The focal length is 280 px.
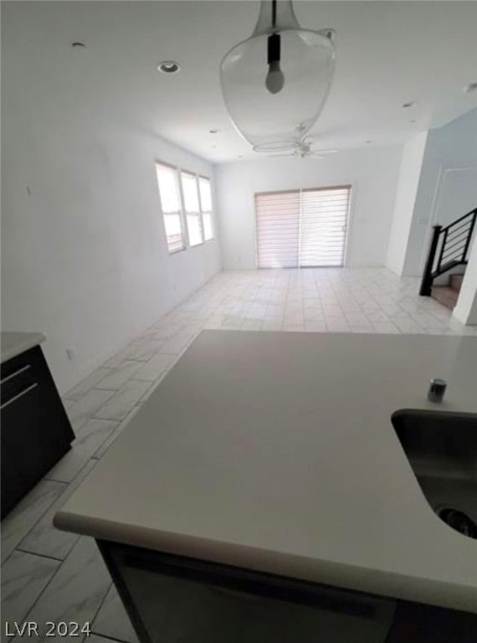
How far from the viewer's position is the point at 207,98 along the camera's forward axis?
2.87 metres

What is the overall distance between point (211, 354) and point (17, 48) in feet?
8.37

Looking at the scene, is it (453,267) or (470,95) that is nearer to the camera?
(470,95)

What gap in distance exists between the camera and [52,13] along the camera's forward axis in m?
1.59

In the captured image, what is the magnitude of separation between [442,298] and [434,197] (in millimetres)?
1893

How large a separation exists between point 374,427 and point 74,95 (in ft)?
11.6

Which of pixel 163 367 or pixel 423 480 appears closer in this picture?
pixel 423 480

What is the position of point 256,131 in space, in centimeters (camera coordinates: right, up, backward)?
(7, 70, -102)

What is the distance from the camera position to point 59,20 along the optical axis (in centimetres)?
165

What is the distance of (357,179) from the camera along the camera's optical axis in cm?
631

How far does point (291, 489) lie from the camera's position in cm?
61

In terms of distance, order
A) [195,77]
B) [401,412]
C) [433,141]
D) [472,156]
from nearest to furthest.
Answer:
[401,412], [195,77], [472,156], [433,141]

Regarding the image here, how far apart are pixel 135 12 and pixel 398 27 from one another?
1768mm

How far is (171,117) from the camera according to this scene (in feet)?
11.1

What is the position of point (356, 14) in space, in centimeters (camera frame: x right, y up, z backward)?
(76, 199, -179)

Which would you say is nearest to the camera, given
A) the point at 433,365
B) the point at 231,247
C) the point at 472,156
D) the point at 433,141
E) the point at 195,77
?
the point at 433,365

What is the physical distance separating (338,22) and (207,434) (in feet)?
8.83

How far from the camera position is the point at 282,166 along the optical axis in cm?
651

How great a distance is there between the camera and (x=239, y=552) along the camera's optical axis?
0.50 meters

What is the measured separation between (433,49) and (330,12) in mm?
1102

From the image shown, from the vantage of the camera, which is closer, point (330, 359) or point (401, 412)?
point (401, 412)

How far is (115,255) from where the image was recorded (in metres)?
3.24

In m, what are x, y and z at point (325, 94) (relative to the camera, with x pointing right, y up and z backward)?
(0.28, 0.72, -0.88)
